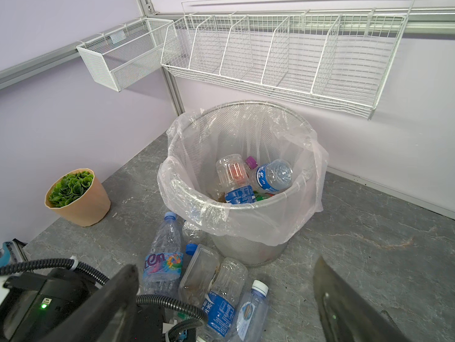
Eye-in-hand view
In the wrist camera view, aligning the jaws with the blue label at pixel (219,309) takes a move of 0.009 m to the left and 0.335 m down.
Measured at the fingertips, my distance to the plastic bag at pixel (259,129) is 0.403 m.
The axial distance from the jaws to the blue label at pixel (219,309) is 0.170 m.
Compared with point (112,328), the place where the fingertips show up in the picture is higher.
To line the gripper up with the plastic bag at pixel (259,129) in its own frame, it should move 0.085 m to the right and 0.071 m down.
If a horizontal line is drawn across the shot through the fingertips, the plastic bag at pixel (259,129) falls above it.
